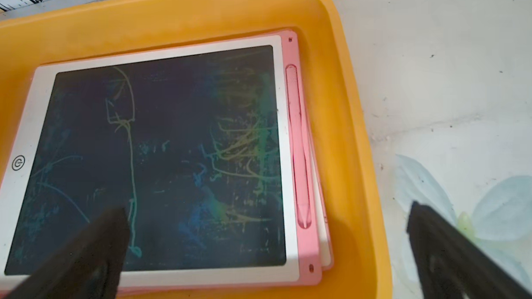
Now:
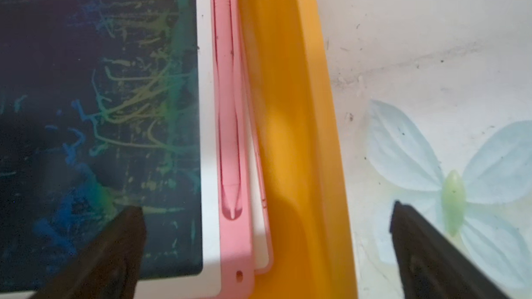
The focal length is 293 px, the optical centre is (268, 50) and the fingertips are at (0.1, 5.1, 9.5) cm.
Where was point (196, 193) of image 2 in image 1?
[280, 209]
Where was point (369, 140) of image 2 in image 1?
[396, 185]
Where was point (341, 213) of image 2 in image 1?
[380, 229]
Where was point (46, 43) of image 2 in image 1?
[180, 106]
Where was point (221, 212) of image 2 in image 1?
[297, 222]
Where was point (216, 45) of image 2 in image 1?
[289, 108]
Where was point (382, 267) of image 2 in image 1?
[409, 284]
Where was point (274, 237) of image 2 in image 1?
[334, 246]
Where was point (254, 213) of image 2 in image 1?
[319, 225]
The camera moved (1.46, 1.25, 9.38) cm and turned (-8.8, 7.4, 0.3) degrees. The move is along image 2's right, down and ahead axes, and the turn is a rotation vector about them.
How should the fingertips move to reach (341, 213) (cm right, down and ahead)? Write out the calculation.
Same point in image 1: (380, 229)
Lens distortion: small, but non-square pixels can throw off triangulation
Depth by eye ≈ 10.5 cm
Right of the camera ≈ 2.6 cm
Down from the camera ≈ 5.4 cm
Offset = (right, down, depth) - fingertips = (2.6, 5.4, 10.5) - (0.1, 5.1, 9.5) = (2.5, 0.3, 1.0) cm
Would the fingertips close on that exact spot? maybe
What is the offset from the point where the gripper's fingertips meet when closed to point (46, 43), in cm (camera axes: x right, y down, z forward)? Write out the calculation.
Same point in image 1: (180, 106)
Lens distortion: small
With the camera's turn undone = (180, 106) rotated by (8.8, -7.4, -0.3) degrees = (139, 62)
Shift in x = 139 - 46 = 93 px
Pixels from centre = 139 - 268 = -129 px
Depth = (focal length · move right - pixels from centre · move ahead) / shift = (293 · 1.46 - (-129) · 9.38) / 93 = (427.78 - (-1210.02)) / 93 = 1637.8 / 93 = 17.6 cm
Right of the camera = (x - centre x) · depth / focal length = (46 - 268) · 17.6 / 293 = -13.3 cm
Down from the camera = (y - centre y) · depth / focal length = (43 - 50) · 17.6 / 293 = -0.4 cm
Offset = (right, down, depth) - fingertips = (-13.3, -0.4, 17.6) - (0.1, 5.1, 9.5) = (-13.4, -5.5, 8.1) cm
Would the fingertips close on that exact spot? no
